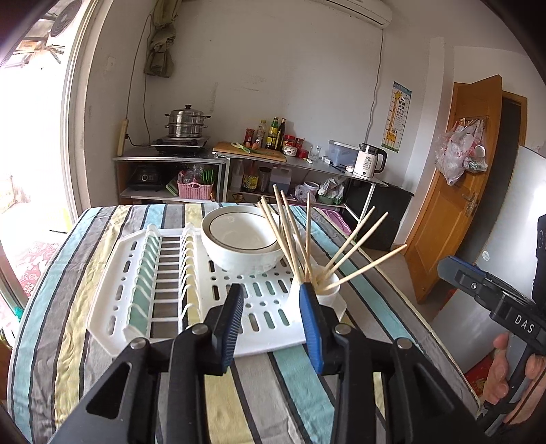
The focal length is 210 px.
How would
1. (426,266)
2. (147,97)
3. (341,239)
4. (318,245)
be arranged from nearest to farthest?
1. (318,245)
2. (341,239)
3. (147,97)
4. (426,266)

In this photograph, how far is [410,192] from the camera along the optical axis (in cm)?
166.0

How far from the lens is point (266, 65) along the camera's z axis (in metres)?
1.196

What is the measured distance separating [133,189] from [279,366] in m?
1.419

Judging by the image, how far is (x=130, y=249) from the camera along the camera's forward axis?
1.134 feet

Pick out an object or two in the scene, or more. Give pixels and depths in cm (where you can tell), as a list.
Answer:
- wooden door (454,191)
- steamer pot (186,119): 108.0 cm
- white bowl (244,244)
- white dish rack (259,328): 26.8 cm
- kettle (370,166): 123.9 cm

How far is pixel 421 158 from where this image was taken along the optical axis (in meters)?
1.534

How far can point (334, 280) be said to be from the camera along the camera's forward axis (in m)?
0.287

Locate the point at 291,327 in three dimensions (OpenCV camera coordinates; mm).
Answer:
(30, 129, 274)

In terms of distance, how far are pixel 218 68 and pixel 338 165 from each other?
1.187m

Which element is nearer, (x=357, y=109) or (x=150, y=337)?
(x=150, y=337)

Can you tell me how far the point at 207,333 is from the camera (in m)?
0.076

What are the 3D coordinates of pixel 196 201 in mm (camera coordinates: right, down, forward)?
(-450, -206, 1226)

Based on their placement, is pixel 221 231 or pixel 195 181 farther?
pixel 195 181

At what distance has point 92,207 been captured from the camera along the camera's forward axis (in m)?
0.848

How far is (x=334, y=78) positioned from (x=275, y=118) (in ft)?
2.015

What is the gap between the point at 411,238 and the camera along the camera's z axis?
1852mm

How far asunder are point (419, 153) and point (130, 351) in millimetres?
2288
